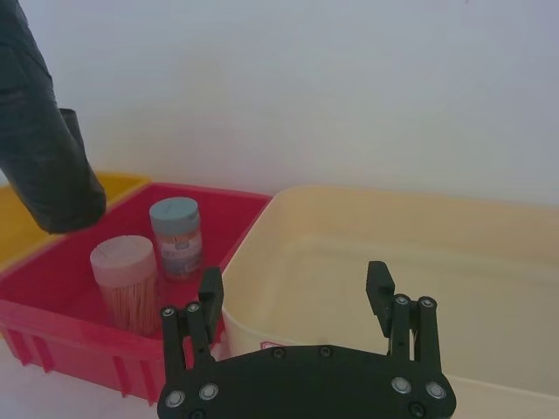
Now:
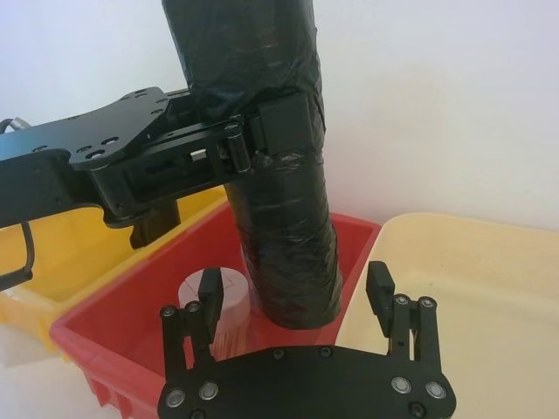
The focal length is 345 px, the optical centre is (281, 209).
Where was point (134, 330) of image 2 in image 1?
[54, 301]
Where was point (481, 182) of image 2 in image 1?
[350, 157]
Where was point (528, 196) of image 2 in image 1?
[383, 166]
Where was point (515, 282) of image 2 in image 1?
[381, 235]
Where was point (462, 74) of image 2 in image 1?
[324, 70]
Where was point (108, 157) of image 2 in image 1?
moved
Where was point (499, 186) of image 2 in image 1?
[362, 159]
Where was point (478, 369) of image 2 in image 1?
[346, 301]
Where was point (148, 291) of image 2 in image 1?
[65, 266]
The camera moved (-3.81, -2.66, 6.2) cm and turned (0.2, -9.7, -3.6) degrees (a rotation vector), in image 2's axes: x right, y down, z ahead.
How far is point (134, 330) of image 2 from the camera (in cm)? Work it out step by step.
In image 1: (54, 301)
Lens distortion: small
Without the rotation = (54, 301) rotated by (-0.2, 9.7, 3.6) degrees = (125, 283)
Shift in y = 283 - 330 = -47 px
Pixels from centre = 283 - 209 = 74 px
Depth = (focal length * move down - pixels from centre * move ahead) / shift = (345 * (-2.66) - 74 * 6.2) / (-47) = (-917.7 - 458.8) / (-47) = -1376.5 / (-47) = 29.3 cm
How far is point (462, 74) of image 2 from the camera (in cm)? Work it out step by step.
In image 1: (324, 70)
Lens distortion: small
Without the rotation = (324, 70) rotated by (-0.2, 9.7, 3.6) degrees = (394, 71)
Shift in x = 394 - 462 = -68 px
Pixels from centre = 394 - 281 = 113 px
Depth = (focal length * move right - pixels from centre * move ahead) / shift = (345 * (-3.81) - 113 * 6.2) / (-68) = (-1314.45 - 700.6) / (-68) = -2015.05 / (-68) = 29.6 cm
